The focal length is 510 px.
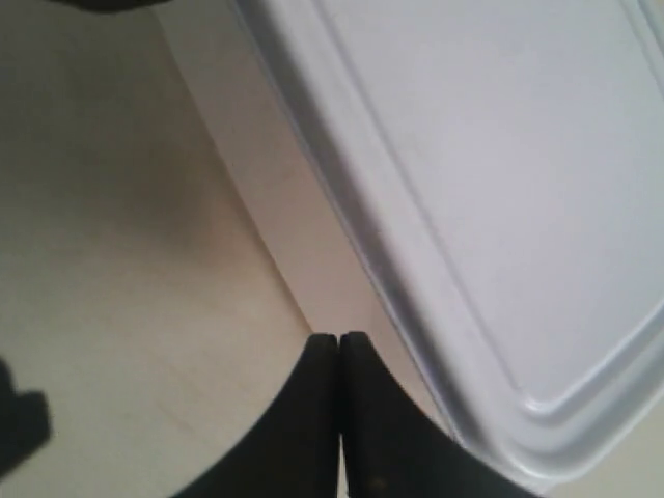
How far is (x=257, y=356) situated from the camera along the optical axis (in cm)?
14.9

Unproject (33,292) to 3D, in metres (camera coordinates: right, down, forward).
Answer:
(-0.073, 0.015, 0.126)

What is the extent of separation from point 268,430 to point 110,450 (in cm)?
7.2

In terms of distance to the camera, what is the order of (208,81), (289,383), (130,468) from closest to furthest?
(289,383) < (130,468) < (208,81)

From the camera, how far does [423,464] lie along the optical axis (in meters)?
0.067

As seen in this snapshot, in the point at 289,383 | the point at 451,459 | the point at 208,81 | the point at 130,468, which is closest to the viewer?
the point at 451,459

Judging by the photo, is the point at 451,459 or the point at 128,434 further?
the point at 128,434

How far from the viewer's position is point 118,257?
13.6cm

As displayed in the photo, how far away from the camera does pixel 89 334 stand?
0.427 ft

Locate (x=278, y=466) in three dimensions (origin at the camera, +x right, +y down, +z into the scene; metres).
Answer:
(-0.007, 0.031, 0.066)

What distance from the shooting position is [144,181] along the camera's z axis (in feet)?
0.464

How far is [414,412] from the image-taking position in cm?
8.2

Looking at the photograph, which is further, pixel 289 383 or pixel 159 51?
pixel 159 51

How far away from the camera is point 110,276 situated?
0.135 metres

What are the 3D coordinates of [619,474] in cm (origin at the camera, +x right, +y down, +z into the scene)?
(11.9, 10.1, 21.2)

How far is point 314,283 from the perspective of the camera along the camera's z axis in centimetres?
16.3

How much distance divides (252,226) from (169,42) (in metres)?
0.059

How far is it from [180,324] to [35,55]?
0.259 feet

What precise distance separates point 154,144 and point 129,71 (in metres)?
0.021

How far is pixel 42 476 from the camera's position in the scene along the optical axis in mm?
119

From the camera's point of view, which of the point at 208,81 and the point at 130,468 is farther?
the point at 208,81

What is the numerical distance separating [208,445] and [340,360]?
60 millimetres
